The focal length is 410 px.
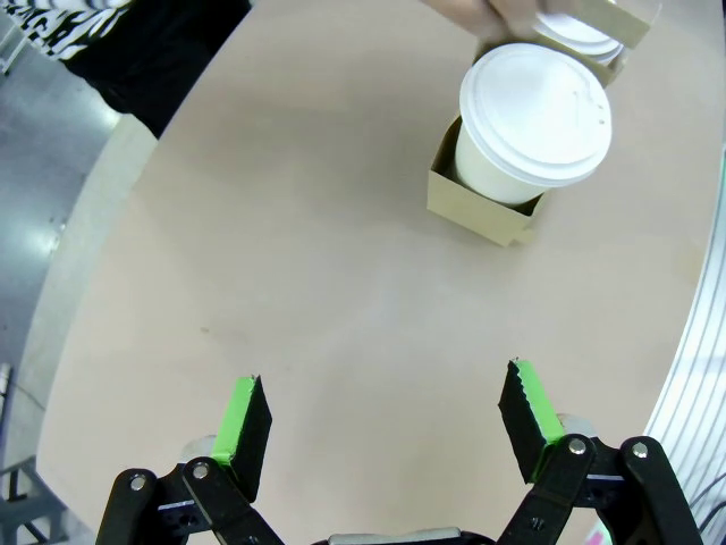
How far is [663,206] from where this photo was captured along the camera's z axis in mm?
347

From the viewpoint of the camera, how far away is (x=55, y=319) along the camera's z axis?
143.4 cm

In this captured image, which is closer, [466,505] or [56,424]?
[466,505]

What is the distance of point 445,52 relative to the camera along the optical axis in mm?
399

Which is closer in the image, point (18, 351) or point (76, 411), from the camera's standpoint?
point (76, 411)

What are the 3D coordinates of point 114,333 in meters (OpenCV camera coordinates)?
(-0.280, 0.062, 0.402)

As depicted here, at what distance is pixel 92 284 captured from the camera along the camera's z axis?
0.415m

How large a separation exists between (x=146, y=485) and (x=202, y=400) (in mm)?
320

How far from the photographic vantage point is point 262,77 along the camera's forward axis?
0.423m

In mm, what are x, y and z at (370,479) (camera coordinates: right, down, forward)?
(7, 185, 348)

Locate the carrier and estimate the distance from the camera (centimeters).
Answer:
(477, 206), 31.4 centimeters

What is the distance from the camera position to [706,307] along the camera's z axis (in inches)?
17.88

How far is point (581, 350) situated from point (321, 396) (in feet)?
0.802

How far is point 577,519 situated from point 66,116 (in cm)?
238.3

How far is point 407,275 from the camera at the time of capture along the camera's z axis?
37.1cm

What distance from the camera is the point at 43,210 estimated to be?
1.525 m

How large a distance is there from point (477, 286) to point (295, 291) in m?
0.167

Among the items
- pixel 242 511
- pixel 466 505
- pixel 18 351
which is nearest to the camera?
pixel 242 511
